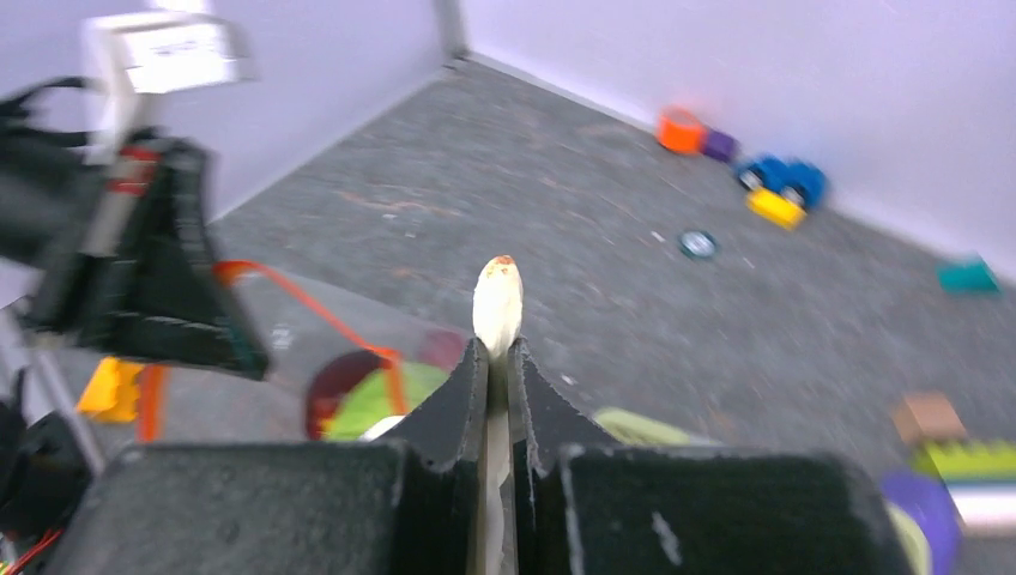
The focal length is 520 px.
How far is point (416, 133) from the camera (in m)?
0.745
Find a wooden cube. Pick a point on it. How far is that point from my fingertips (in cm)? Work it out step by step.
Where the fingertips would meet: pixel (499, 347), depth ≈ 15.0 cm
Wooden cube: pixel (925, 418), depth ≈ 39.8 cm
Forward = object depth - fingertip depth = 39.8 - 15.0 = 24.8 cm
Right of the fingertips ≈ 32.7 cm
Down from the fingertips ≈ 8.4 cm
Straight-line distance = √(forward² + right² + down²) = √(24.8² + 32.7² + 8.4²) = 41.9 cm
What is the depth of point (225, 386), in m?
0.524
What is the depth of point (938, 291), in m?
0.495
